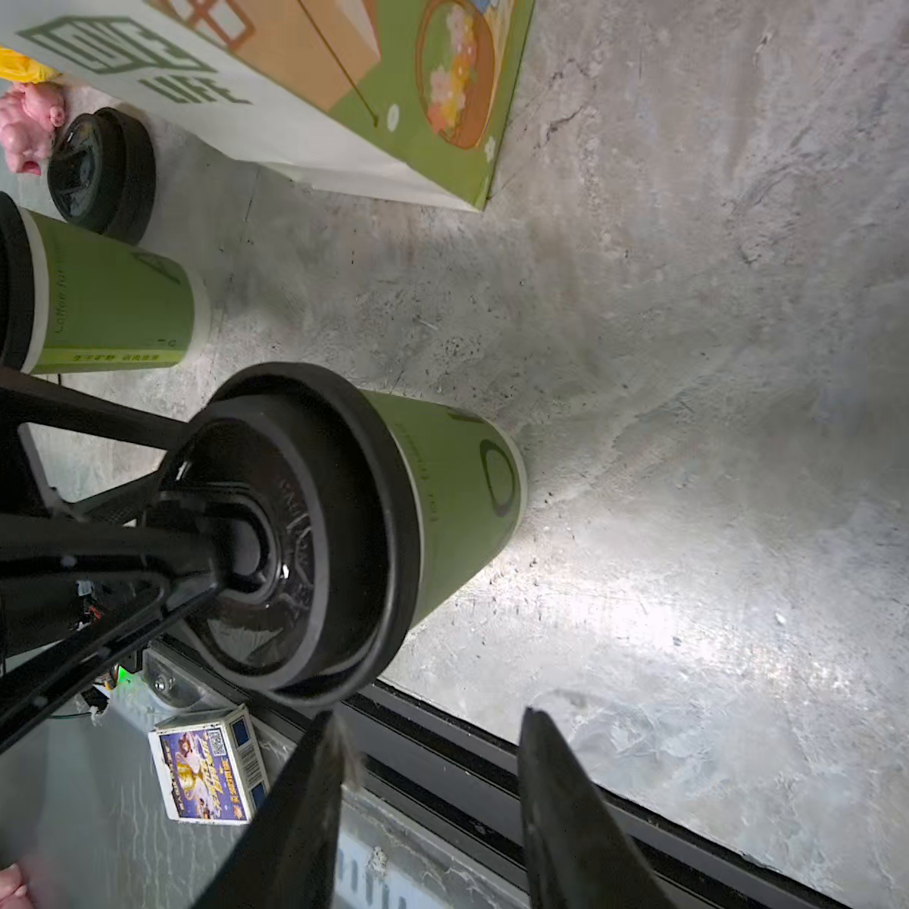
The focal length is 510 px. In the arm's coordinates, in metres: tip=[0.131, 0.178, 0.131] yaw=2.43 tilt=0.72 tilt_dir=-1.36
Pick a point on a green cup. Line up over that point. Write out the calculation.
Green cup: pixel (45, 298)
Spot straight below the gripper: (422, 739)
Gap right in the image ≈ -0.241 m
Gap up in the image ≈ 0.110 m
Image right, in the arm's axes = (cos(yaw), sin(yaw)) = (cos(2.43), sin(2.43)) = (-0.757, 0.653)
Image up, in the arm's axes = (-sin(yaw), cos(yaw)) = (-0.653, -0.757)
Move = gap right · image right + gap up · image up = -0.241 · (-0.757, 0.653) + 0.110 · (-0.653, -0.757) = (0.111, -0.241) m
New position = tip + move = (0.131, 0.178) + (0.111, -0.241) = (0.242, -0.063) m
Distance to move = √(0.111² + (-0.241)²) = 0.265 m
Lined up before the move (within 0.02 m)? 0.265 ≥ 0.02, so no
